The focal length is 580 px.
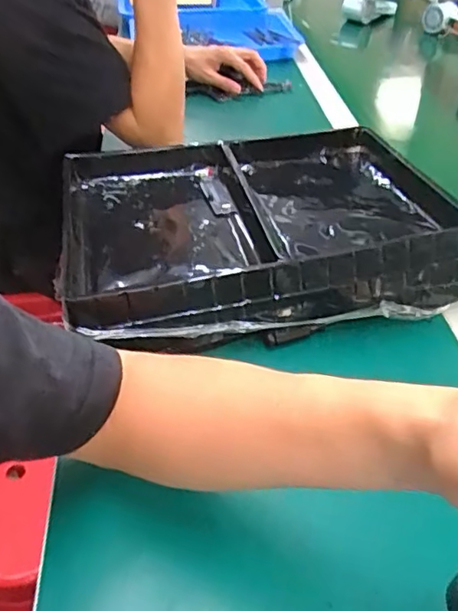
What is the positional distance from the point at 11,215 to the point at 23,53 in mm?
232

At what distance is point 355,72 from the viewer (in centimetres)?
148.5

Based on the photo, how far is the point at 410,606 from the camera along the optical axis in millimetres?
342

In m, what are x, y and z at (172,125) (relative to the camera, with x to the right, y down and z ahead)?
(-0.072, -0.231, 0.754)

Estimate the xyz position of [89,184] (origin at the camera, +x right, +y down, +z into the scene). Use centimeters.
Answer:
(-15.9, -13.9, 67.1)

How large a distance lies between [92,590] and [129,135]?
1.874 feet

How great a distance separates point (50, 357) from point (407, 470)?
19.7 centimetres

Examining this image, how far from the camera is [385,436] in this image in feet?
0.797

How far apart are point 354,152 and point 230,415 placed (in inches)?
19.56

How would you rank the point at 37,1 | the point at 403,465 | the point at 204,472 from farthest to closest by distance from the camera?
the point at 37,1 > the point at 204,472 > the point at 403,465

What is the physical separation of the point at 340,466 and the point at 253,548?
0.134 meters

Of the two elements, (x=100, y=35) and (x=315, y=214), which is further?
(x=100, y=35)

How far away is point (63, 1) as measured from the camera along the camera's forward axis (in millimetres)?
686

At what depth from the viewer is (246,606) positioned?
0.344m

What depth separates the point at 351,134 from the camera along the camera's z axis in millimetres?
703

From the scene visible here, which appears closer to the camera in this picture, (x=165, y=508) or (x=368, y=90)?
(x=165, y=508)

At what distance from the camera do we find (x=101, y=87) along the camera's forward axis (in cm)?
72.0

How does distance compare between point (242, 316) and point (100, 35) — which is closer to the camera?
point (242, 316)

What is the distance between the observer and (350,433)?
258 millimetres

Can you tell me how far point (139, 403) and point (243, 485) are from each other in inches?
3.17

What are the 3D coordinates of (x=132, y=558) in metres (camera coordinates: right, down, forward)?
(-0.062, 0.164, 0.368)

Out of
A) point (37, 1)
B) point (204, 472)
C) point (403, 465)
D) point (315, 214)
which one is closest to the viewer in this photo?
point (403, 465)

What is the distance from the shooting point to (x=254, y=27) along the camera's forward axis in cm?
124.4
